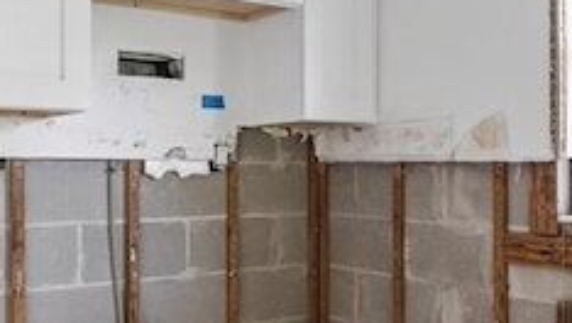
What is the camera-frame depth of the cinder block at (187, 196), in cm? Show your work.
Edges: (140, 196), (224, 196)
Physical span parallel to the image plane: about 35.5 cm
Apparent span = 224 - 140 = 84 px
Focal length: about 750 px
Distance = focal length * physical span / apparent span = 750 * 35.5 / 84 = 317.0 cm
